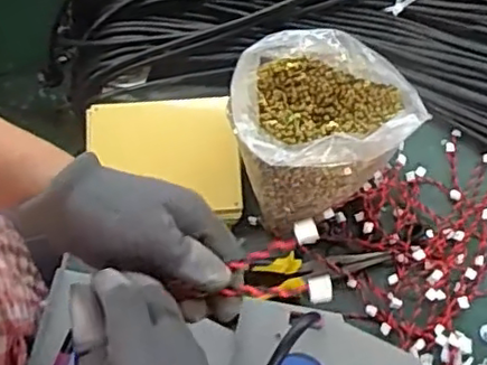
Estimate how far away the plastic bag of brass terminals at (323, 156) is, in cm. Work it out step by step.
Opposite edges: (238, 154), (414, 87)
Physical size ≈ 18.7 cm
Size in the image = sqrt((414 - 238)^2 + (154 - 87)^2) = 188 px
Focal length ≈ 680 px
Distance from the camera = focal length * physical size / size in the image = 680 * 18.7 / 188 = 67.6 cm
